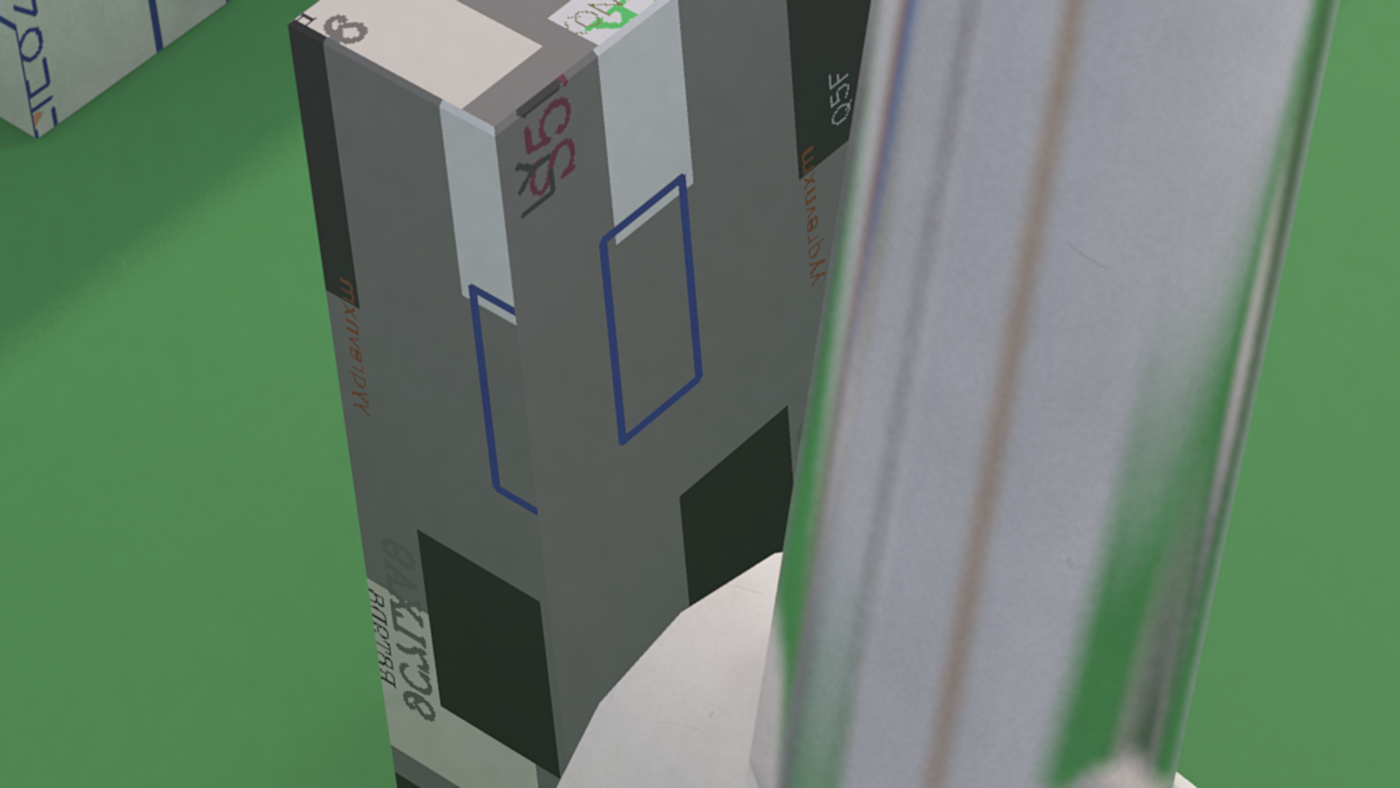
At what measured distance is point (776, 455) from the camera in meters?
0.909

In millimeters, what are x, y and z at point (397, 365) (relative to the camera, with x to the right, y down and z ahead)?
(-43, -4, 868)

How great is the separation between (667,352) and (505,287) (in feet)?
0.145

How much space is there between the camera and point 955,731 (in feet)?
2.424

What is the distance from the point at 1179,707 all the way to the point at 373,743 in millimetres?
248

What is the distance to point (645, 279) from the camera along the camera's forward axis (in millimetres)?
860

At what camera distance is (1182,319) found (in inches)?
27.86

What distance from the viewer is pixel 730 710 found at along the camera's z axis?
776 millimetres

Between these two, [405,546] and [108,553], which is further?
[108,553]

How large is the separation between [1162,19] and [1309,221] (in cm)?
37.5

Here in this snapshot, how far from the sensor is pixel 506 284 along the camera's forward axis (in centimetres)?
83.5

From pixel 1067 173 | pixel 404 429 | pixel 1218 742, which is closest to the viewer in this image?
pixel 1067 173

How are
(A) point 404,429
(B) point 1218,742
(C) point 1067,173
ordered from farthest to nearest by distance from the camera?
(B) point 1218,742
(A) point 404,429
(C) point 1067,173

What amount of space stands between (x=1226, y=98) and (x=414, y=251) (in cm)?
18.6

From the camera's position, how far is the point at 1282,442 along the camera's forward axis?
1.013 metres

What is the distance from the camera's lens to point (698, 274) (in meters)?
0.870

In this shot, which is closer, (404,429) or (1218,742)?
(404,429)

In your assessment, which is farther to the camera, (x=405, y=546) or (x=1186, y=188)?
(x=405, y=546)

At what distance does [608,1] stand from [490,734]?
132mm

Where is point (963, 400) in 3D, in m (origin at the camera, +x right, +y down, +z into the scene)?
(0.031, 0.001, 0.713)

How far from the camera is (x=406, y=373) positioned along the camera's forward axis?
0.867m

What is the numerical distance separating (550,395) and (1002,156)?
171 mm

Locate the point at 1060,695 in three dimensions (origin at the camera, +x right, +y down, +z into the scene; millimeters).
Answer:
(44, 37, 736)
